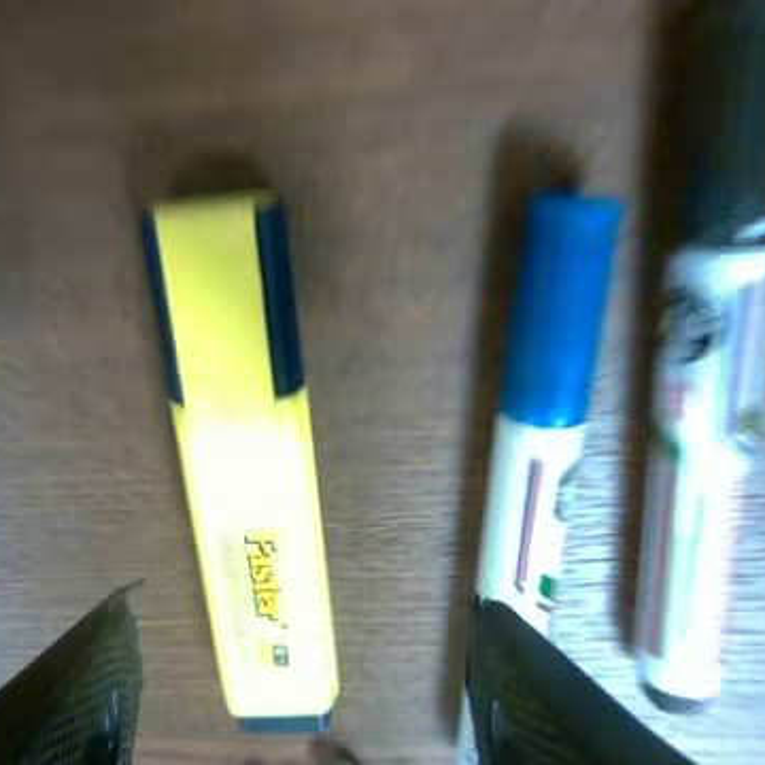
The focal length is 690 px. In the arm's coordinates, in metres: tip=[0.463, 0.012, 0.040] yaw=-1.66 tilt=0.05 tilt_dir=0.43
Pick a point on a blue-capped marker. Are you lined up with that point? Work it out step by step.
Blue-capped marker: at (570, 222)
Where the gripper would land: (311, 497)
Gap right in the picture ≈ 0.040 m
Gap up in the picture ≈ 0.051 m
Picture right, in the arm's axes = (cos(yaw), sin(yaw)) = (cos(-1.66), sin(-1.66)) = (-0.089, -0.996)
Picture up, in the arm's axes = (-sin(yaw), cos(yaw)) = (0.996, -0.089)
Move = gap right × picture right + gap up × picture up = 0.040 × (-0.089, -0.996) + 0.051 × (0.996, -0.089) = (0.047, -0.044) m
Goal = tip + move = (0.463, 0.012) + (0.047, -0.044) = (0.510, -0.032) m
Length of the move = √(0.047² + (-0.044)²) = 0.064 m
Lined up (within 0.02 m)? 0.064 ≥ 0.02, so no
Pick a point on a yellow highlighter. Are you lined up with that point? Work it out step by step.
Yellow highlighter: at (215, 234)
Where the gripper would land: (311, 497)
Gap right in the picture ≈ -0.015 m
Gap up in the picture ≈ 0.049 m
Picture right, in the arm's axes = (cos(yaw), sin(yaw)) = (cos(-1.66), sin(-1.66)) = (-0.089, -0.996)
Picture up, in the arm's axes = (-sin(yaw), cos(yaw)) = (0.996, -0.089)
Move = gap right × picture right + gap up × picture up = -0.015 × (-0.089, -0.996) + 0.049 × (0.996, -0.089) = (0.050, 0.011) m
Goal = tip + move = (0.463, 0.012) + (0.050, 0.011) = (0.513, 0.023) m
Length of the move = √(0.050² + 0.011²) = 0.051 m
Lined up (within 0.02 m)? 0.051 ≥ 0.02, so no
